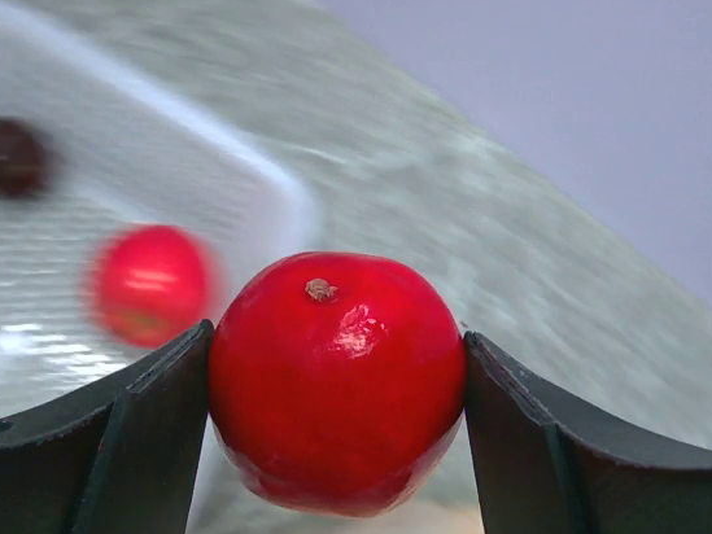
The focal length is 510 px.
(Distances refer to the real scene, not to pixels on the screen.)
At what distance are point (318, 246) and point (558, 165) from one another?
32.1 centimetres

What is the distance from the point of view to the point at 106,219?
14.70 inches

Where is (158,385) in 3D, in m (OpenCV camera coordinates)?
(-0.040, 0.024, 0.103)

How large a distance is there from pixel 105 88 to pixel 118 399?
271 mm

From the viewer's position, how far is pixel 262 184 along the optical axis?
0.33m

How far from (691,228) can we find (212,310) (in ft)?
1.84

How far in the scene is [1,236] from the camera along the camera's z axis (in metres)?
0.34

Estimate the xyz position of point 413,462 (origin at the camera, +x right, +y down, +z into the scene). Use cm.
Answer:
(1.4, 4.7, 12.0)

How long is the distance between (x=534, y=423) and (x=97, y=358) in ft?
1.09

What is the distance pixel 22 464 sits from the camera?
0.203 ft

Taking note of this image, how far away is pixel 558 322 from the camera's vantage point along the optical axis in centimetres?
54.9

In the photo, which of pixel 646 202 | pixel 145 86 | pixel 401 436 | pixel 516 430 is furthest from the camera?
pixel 646 202

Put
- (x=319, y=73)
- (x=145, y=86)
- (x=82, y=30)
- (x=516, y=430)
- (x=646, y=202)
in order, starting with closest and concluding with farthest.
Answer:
(x=516, y=430)
(x=145, y=86)
(x=82, y=30)
(x=319, y=73)
(x=646, y=202)

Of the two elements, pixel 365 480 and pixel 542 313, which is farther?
pixel 542 313

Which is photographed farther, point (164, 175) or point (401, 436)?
point (164, 175)

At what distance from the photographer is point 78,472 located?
74 millimetres

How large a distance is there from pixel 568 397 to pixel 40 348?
0.34 metres

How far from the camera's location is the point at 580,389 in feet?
1.75

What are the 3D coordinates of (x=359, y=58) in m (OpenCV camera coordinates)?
(0.004, -0.220, 0.542)

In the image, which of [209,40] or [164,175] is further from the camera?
[209,40]

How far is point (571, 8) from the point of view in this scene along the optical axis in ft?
1.46

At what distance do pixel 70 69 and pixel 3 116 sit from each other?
7.3cm

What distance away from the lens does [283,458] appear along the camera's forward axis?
4.58 inches
